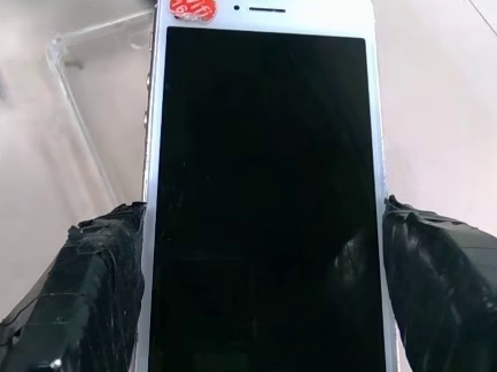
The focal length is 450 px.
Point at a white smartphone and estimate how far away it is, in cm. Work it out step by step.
Position in the image: (262, 222)
Edges: (147, 218), (381, 218)
Size in the image = 381 - 147 = 234 px
Real size ≈ 5.2 cm
Depth = focal length * real size / size in the image = 450 * 5.2 / 234 = 10.0 cm
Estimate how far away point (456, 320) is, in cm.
6.7
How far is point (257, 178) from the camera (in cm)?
10.3
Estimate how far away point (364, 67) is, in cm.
11.3
